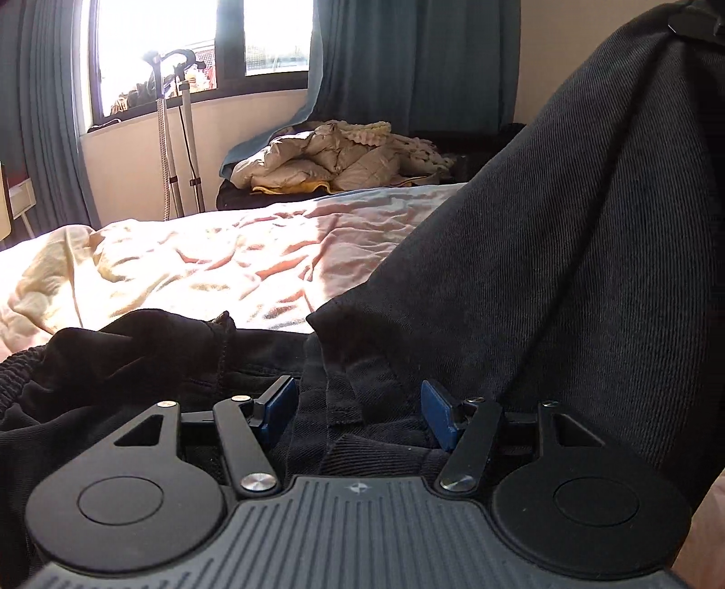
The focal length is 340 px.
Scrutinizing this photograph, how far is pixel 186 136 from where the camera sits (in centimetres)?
107.2

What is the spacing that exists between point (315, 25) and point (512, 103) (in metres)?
1.189

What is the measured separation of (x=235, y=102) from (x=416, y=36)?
3.139ft

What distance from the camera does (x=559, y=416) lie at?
0.083m

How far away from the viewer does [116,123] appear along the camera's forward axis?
1.205 m

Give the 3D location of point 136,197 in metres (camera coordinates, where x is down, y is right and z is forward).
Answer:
(-0.543, -1.145, 1.426)

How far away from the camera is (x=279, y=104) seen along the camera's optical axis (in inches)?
55.94

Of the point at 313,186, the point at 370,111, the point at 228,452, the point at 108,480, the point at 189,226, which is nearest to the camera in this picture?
the point at 108,480

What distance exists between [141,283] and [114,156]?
152.3cm

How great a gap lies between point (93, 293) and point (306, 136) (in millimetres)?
997

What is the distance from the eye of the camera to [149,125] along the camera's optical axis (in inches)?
49.75

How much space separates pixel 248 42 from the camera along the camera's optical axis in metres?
1.292

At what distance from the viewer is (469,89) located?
1.519m

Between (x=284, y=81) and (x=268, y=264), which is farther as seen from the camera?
(x=284, y=81)

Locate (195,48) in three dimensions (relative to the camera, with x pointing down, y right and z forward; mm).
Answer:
(-1322, -842, 1241)

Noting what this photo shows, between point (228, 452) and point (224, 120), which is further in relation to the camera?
point (224, 120)

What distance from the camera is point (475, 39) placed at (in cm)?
133.7
